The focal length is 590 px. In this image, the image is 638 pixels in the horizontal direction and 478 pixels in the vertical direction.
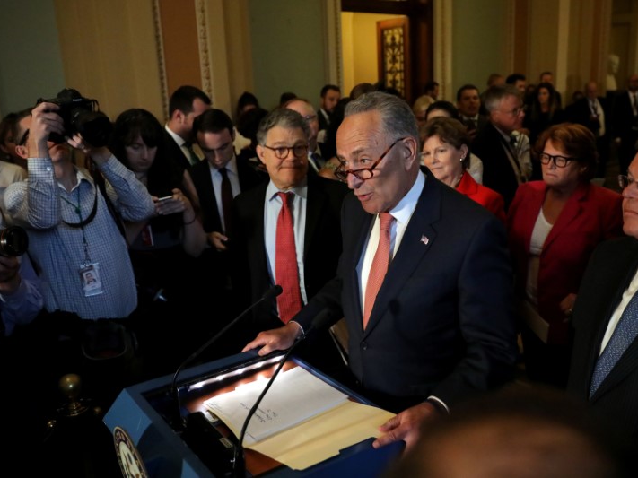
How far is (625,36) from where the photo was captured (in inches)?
492

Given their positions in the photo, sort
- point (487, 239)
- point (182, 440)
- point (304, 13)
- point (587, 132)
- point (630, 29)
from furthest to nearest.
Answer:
1. point (630, 29)
2. point (304, 13)
3. point (587, 132)
4. point (487, 239)
5. point (182, 440)

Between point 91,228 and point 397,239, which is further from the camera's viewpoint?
point 91,228

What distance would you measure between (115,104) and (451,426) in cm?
464

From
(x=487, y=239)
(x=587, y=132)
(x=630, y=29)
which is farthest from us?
(x=630, y=29)

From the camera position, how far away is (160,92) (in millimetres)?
4871

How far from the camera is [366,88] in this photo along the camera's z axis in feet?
14.7

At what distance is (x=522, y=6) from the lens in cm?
958

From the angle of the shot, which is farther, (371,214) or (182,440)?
(371,214)

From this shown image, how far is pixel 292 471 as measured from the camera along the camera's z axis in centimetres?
100

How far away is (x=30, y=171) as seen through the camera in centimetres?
205

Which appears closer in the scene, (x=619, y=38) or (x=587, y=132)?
(x=587, y=132)

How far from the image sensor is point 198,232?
265cm

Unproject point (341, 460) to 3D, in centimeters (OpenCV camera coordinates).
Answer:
(4, 38, 102)

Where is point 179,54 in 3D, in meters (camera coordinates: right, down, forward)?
(-1.17, -1.55, 4.95)

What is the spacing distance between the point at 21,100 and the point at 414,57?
5723mm

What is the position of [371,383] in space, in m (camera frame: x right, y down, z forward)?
(0.14, 0.38, 1.55)

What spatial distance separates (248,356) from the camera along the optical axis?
1.45m

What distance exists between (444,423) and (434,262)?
903 millimetres

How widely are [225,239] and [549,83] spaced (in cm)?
650

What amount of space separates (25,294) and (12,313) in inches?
3.4

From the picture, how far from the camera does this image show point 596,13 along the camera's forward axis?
9.90 m

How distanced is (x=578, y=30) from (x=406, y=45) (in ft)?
10.4
